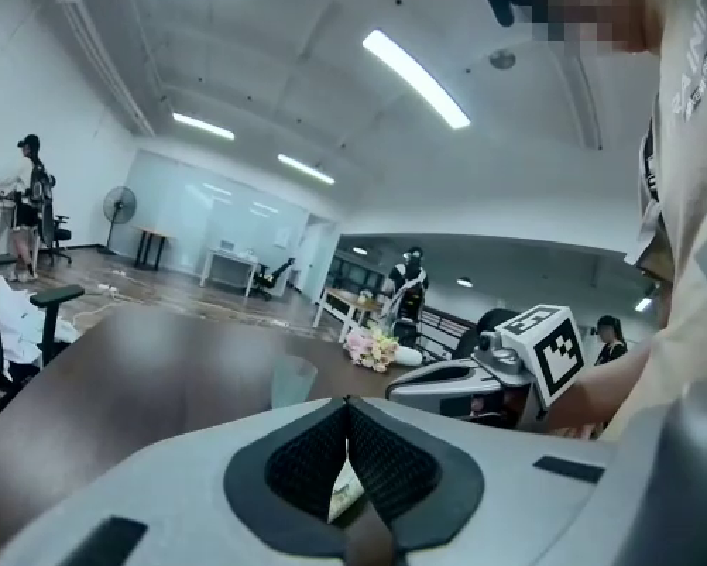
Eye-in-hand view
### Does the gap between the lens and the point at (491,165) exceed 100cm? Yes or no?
yes

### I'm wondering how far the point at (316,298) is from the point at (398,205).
My estimate is 312cm.

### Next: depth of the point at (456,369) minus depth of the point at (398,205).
Looks like -402cm.

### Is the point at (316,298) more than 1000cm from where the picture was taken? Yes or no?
no

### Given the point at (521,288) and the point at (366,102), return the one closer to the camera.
Should be the point at (366,102).

